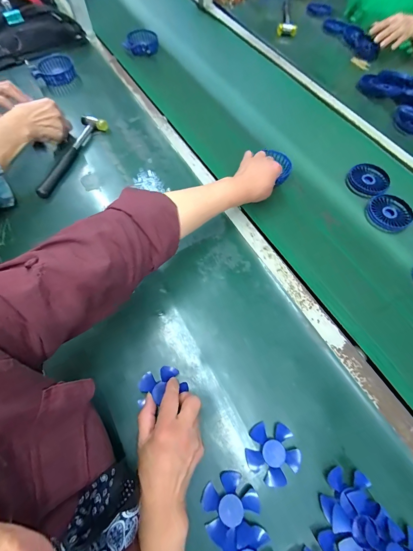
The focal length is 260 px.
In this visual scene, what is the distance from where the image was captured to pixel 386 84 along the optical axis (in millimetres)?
694

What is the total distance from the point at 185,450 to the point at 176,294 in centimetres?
22.8

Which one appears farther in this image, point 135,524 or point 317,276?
point 317,276

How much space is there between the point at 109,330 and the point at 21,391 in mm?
213

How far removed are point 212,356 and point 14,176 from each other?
0.57m

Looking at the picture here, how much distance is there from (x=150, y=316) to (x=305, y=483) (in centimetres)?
32.2

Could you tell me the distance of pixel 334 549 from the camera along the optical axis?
0.31 m

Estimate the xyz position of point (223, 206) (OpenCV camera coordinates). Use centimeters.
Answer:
(2.8, -11.5, 42.9)

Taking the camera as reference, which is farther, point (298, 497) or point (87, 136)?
point (87, 136)

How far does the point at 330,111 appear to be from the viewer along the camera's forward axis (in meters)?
0.66

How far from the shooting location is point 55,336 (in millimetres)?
251

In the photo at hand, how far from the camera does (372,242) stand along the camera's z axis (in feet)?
1.74

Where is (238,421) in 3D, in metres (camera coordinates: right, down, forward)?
(0.047, 0.212, 0.376)

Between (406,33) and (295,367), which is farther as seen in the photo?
(406,33)

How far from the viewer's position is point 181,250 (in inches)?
19.01

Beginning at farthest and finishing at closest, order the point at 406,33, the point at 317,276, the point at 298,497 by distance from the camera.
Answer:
the point at 406,33 → the point at 317,276 → the point at 298,497

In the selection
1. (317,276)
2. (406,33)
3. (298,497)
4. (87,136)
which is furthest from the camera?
(406,33)

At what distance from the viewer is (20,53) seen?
2.421ft

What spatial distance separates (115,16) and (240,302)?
4.236 ft

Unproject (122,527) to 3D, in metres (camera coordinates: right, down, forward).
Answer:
(-0.080, 0.242, 0.248)

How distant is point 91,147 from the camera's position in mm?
609

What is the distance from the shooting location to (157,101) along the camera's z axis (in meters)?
0.79

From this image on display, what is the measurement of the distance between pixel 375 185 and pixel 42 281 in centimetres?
64.5
